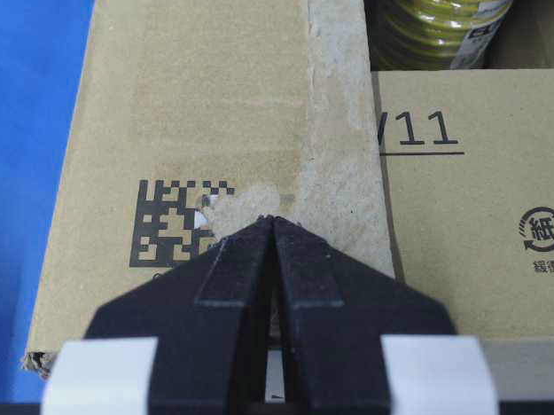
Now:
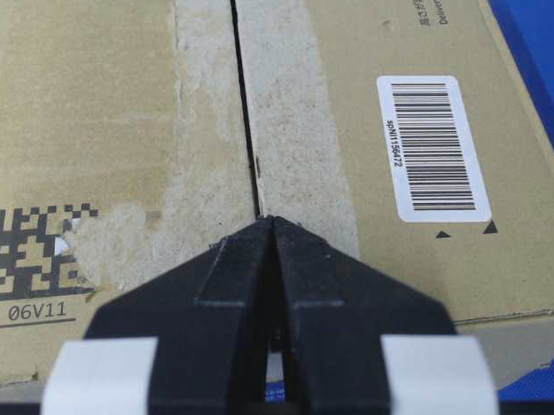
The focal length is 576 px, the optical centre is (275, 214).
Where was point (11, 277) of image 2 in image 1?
[154, 246]
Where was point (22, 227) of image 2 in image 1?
[163, 198]
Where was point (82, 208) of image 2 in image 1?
[220, 185]
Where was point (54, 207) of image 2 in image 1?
[193, 182]
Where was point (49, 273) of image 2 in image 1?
[189, 245]
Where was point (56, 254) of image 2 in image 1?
[195, 227]
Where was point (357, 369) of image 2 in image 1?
on the gripper
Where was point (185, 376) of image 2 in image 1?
on the gripper
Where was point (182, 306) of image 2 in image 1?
on the gripper
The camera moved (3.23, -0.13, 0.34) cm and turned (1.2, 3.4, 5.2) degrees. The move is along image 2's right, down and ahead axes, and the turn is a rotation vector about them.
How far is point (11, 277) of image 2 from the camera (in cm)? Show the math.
In image 1: (154, 246)
Lens distortion: small
With the camera's turn undone = (154, 246) rotated by (-1.2, -3.4, -5.2) degrees = (122, 271)
Disparity in x = 122 − 11 = 111 px
Pixels from centre = 122 − 275 = -153 px
Depth = (focal length × move right − pixels from centre × move ahead) ÷ disparity = (576 × 3.23 − (-153) × 0.34) ÷ 111 = (1860.48 − (-52.02)) ÷ 111 = 1912.5 ÷ 111 = 17.2 cm
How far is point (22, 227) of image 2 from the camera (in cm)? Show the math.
In image 1: (163, 198)
Lens distortion: small
With the camera's turn undone = (163, 198) rotated by (-1.2, -3.4, -5.2) degrees = (127, 222)
Disparity in x = 127 − 22 = 105 px
Pixels from centre = 127 − 275 = -148 px
Depth = (focal length × move right − pixels from centre × move ahead) ÷ disparity = (576 × 3.23 − (-148) × 0.34) ÷ 105 = (1860.48 − (-50.32)) ÷ 105 = 1910.8 ÷ 105 = 18.2 cm
